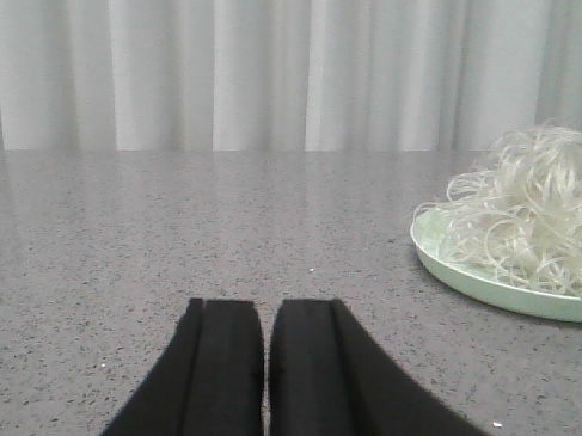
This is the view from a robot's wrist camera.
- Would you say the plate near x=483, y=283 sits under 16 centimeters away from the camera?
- no
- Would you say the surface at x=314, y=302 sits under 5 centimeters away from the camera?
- no
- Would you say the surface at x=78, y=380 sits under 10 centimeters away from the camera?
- no
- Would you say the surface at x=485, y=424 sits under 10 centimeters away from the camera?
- no
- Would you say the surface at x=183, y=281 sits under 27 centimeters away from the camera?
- no
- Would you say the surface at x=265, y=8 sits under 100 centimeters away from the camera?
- yes
